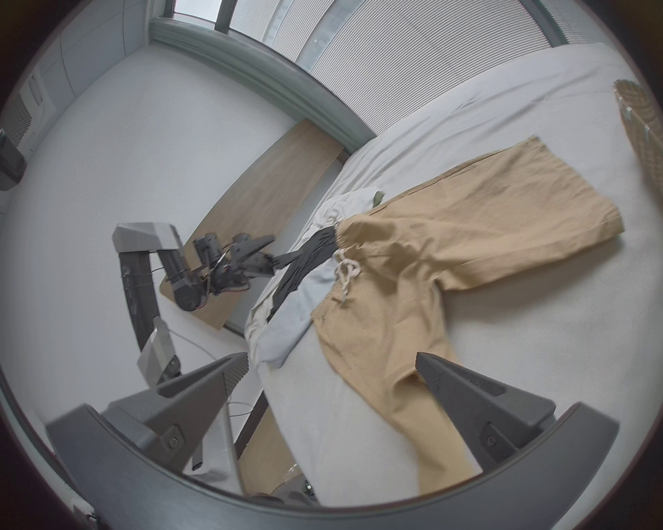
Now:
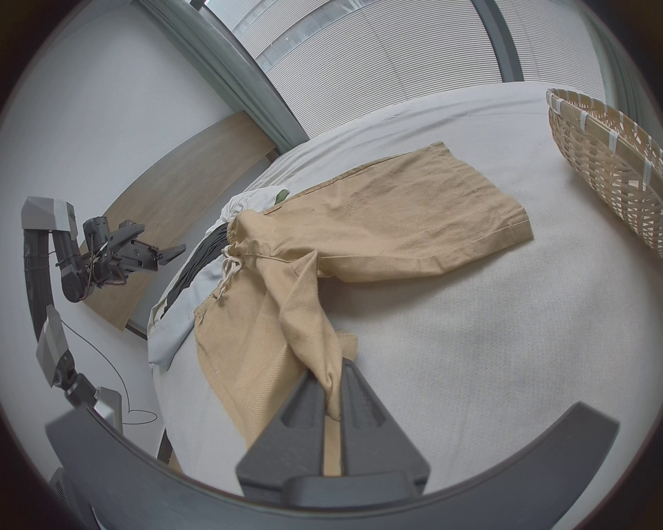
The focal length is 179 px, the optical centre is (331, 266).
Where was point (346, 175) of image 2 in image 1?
[448, 174]
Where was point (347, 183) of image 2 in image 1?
[454, 183]
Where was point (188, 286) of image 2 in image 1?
[295, 289]
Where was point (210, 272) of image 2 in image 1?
[320, 276]
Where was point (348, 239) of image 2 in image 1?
[484, 244]
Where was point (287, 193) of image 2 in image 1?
[382, 194]
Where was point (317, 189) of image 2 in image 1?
[420, 189]
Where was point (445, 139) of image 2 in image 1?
[537, 132]
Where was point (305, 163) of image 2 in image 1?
[390, 161]
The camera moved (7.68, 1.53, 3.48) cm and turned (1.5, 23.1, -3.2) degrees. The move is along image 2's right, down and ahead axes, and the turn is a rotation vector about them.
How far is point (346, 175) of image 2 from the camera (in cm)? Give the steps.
Match in image 1: (448, 174)
Lens distortion: too large to triangulate
Depth ≈ 32.4 cm
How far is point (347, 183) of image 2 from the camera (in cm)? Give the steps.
Match in image 1: (454, 183)
Lens distortion: too large to triangulate
Depth ≈ 30.3 cm
